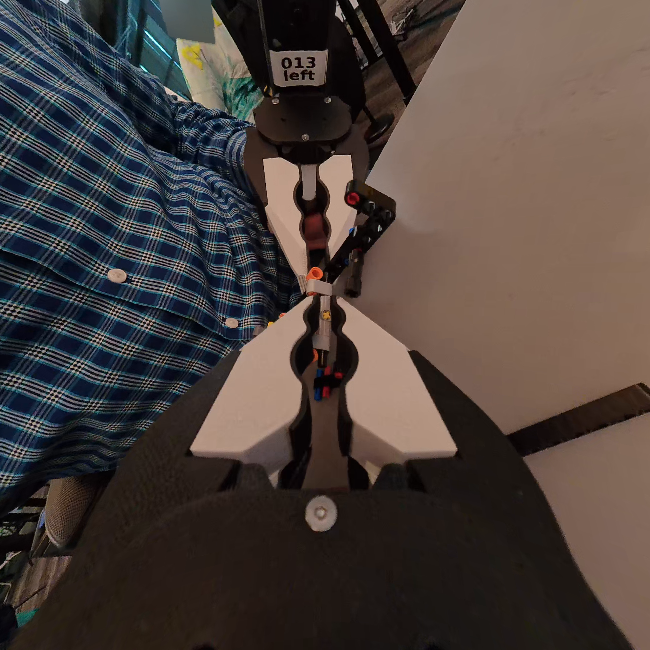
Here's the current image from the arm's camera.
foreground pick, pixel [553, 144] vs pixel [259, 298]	pixel [553, 144]
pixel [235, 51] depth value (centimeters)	124.5
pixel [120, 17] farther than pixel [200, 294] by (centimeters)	340.7
